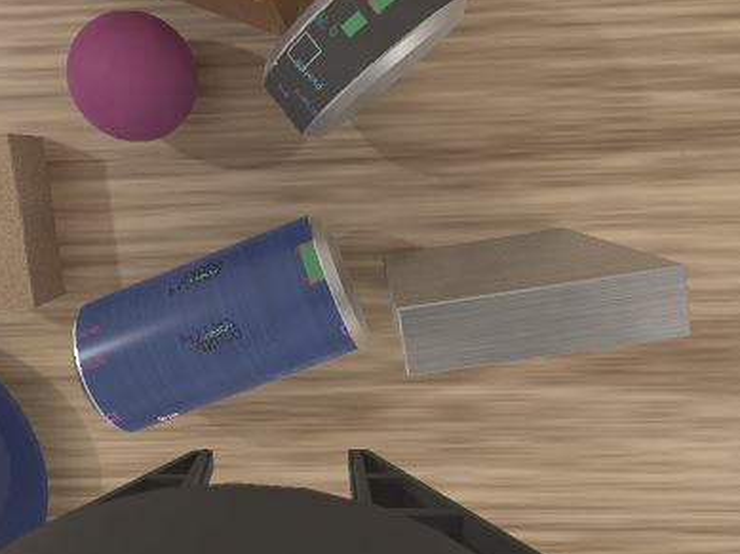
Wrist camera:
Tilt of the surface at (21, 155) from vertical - 1°
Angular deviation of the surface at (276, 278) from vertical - 64°
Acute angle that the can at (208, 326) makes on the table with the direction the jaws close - 22°
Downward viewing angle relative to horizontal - 79°
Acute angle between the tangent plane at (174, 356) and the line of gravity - 90°
